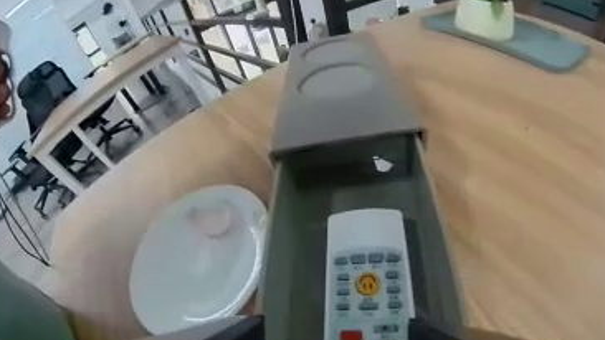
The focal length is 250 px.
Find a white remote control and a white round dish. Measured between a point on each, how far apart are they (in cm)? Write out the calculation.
White remote control: at (367, 258), depth ~ 15.4 cm
White round dish: at (197, 259), depth ~ 20.2 cm
Gap across the image ~ 14.4 cm
Depth gap = 20.2 - 15.4 = 4.8 cm
Total distance = sqrt(gap across the image**2 + depth gap**2) = sqrt(14.4**2 + 4.8**2) = 15.2 cm
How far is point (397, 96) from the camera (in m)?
0.198
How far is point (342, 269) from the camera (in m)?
0.151
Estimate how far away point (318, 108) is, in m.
0.207
